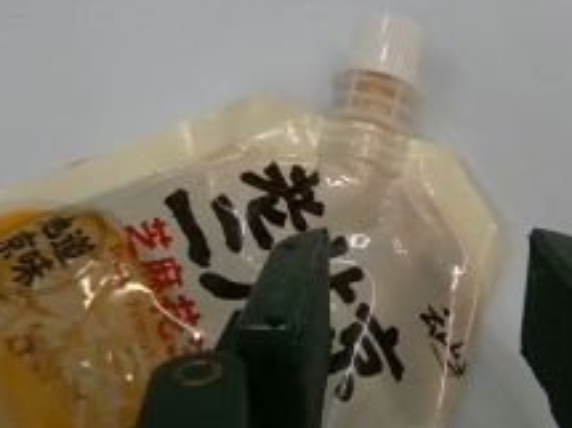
front-most of pixel [355, 118], pixel [219, 394]: pixel [219, 394]
pixel [254, 240] camera range: 135 mm
camera range to pixel [552, 291]: 83 mm
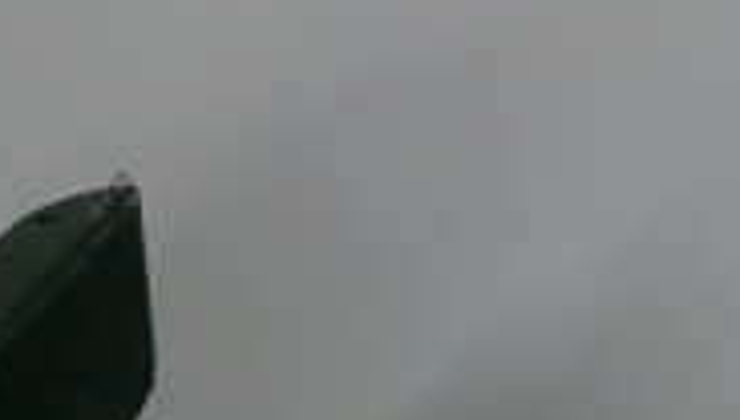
pixel [475, 98] camera range: 179 mm
camera range to pixel [709, 74]: 172 mm
